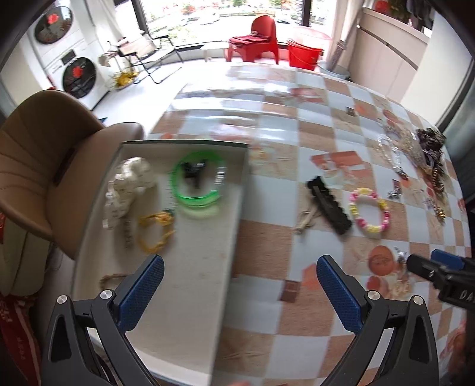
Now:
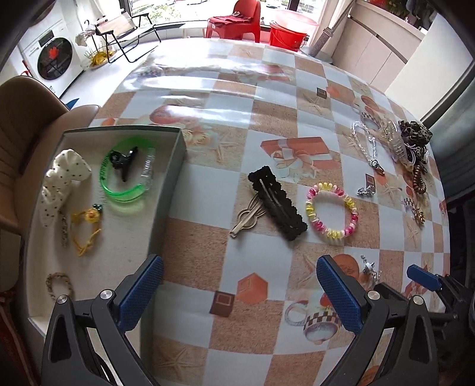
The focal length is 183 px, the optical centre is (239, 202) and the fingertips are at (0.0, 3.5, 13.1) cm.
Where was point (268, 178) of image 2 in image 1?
[320, 186]
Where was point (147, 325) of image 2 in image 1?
[223, 316]
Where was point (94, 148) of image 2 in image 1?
[155, 159]
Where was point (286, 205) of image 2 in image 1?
[335, 206]
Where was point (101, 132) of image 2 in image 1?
[166, 145]
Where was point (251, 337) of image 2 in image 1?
[313, 320]
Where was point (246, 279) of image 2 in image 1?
[309, 268]
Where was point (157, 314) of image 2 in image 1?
[229, 306]
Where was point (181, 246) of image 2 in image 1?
[253, 243]
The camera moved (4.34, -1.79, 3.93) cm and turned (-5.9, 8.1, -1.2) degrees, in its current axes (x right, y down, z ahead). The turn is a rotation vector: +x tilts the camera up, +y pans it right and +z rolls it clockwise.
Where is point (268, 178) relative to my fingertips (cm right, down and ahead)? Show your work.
In image 1: (320, 186)
Lens distortion: too large to triangulate
Estimated depth ≈ 18.8 cm
Right of the camera = (x − centre x) × depth ÷ focal length = (268 − 239) × 18.8 ÷ 183 = 3.0 cm
Down from the camera = (y − centre y) × depth ÷ focal length = (178 − 202) × 18.8 ÷ 183 = -2.5 cm
From the fingertips = (right, down, depth) − fingertips = (3.0, -2.5, 18.8) − (0.0, 3.5, 13.1) = (3.0, -6.0, 5.7) cm
Between the fingers? no
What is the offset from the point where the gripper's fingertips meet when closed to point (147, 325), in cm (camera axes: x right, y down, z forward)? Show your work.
In image 1: (223, 316)
Lens distortion: too large to triangulate
Estimated depth ≈ 12.6 cm
Right of the camera ≈ -8.5 cm
Down from the camera ≈ 11.4 cm
From the fingertips = (right, down, depth) − fingertips = (-8.5, 11.4, 12.6) − (0.0, 3.5, 13.1) = (-8.5, 7.9, -0.5) cm
Between the fingers? no
